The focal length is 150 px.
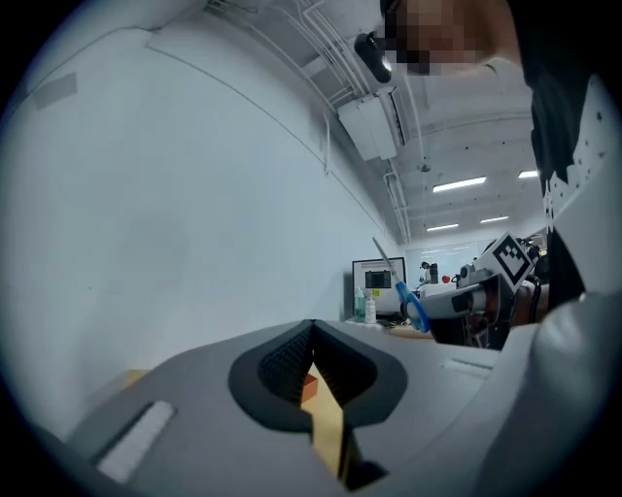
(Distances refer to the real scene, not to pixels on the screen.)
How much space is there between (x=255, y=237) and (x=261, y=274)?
0.175 metres

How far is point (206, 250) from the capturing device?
0.478 meters

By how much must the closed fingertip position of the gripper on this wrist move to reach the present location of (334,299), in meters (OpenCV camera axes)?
(0.187, 0.361, 1.020)

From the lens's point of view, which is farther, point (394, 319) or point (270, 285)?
point (394, 319)

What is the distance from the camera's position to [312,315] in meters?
0.893

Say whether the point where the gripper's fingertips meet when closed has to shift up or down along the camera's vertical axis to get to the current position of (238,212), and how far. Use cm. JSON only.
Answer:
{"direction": "up", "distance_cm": 21.3}

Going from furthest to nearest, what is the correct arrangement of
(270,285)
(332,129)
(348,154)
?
(348,154) > (332,129) > (270,285)

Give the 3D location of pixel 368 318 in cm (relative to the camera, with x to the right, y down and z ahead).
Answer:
(42.3, 51.5, 96.1)

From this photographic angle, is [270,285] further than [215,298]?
Yes

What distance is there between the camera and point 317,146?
1270mm

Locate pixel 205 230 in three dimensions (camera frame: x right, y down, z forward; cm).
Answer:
(-39.5, -6.6, 48.3)

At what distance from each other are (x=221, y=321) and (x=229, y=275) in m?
0.186

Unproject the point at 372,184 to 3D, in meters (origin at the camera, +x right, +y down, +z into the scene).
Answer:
(1.509, -1.534, 3.241)

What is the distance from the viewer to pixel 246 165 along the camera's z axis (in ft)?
2.128

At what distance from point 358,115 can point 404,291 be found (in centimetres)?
201.4

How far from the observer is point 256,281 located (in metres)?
0.628

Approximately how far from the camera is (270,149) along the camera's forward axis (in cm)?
78.7

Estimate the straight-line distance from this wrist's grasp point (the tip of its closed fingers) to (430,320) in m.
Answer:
0.140

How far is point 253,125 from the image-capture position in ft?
2.253

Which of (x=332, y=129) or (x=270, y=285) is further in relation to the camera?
(x=332, y=129)

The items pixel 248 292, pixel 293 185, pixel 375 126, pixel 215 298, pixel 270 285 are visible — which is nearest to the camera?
pixel 215 298

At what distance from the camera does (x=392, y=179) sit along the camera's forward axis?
2.364m

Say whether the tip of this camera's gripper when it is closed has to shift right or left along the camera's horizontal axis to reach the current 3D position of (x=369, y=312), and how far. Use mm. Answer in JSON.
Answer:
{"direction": "right", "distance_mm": 422}

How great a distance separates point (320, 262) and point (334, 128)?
1.966 meters

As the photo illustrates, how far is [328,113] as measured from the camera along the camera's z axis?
1.384 metres

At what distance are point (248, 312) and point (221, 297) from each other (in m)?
0.137

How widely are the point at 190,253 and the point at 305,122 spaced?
147.3 cm
